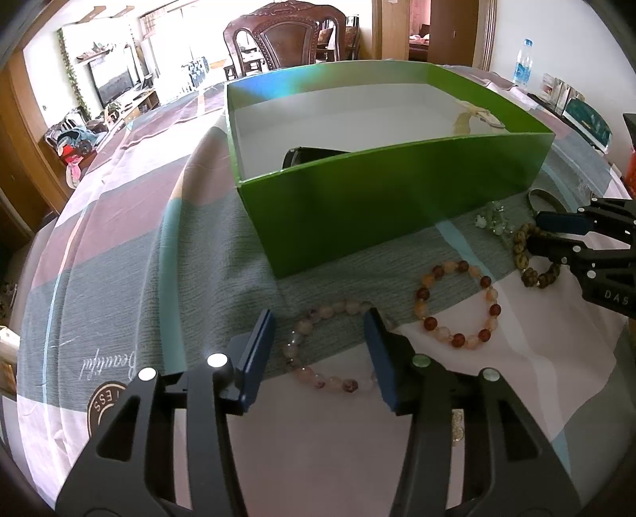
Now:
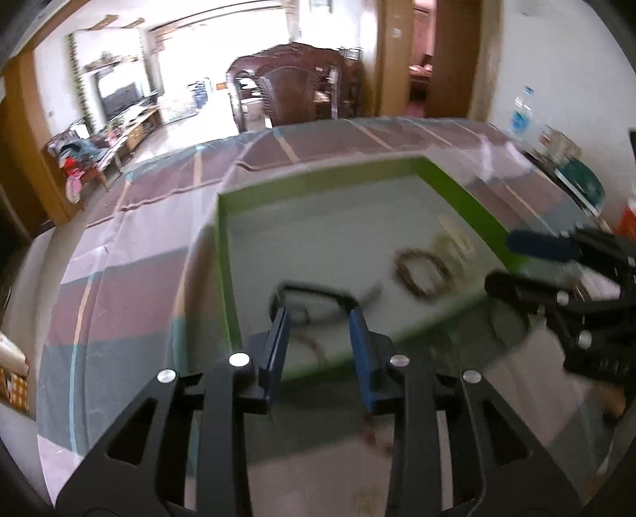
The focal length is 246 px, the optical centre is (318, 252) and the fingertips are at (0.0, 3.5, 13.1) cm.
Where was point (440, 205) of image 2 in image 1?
[454, 99]
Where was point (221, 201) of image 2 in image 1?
[229, 95]
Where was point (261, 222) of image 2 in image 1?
[270, 117]
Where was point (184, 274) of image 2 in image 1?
[185, 168]
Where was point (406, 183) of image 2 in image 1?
[417, 88]
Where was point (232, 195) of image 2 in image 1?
[241, 86]
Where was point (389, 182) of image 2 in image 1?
[401, 84]
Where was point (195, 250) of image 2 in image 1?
[198, 147]
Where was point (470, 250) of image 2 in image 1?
[490, 116]
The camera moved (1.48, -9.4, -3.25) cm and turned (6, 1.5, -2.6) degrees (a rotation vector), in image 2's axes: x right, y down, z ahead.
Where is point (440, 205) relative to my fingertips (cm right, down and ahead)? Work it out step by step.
Match in image 1: (454, 99)
Lens distortion: too large to triangulate
Estimated depth ≈ 29.4 cm
Right of the camera ≈ 16.3 cm
Down from the camera ≈ -6.3 cm
Offset = (right, down, depth) − fingertips = (16.3, -6.3, 29.4) − (0.0, 3.5, 13.1) = (16.3, -9.8, 16.3) cm
Between the fingers? no
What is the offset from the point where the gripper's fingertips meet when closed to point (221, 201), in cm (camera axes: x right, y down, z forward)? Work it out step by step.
Match in image 1: (229, 95)
Lens distortion: too large to triangulate
Estimated depth ≈ 25.1 cm
Right of the camera ≈ -10.7 cm
Down from the camera ≈ -5.5 cm
Offset = (right, down, depth) − fingertips = (-10.7, -5.5, 25.1) − (0.0, 3.5, 13.1) = (-10.7, -9.0, 12.0) cm
Between the fingers? no
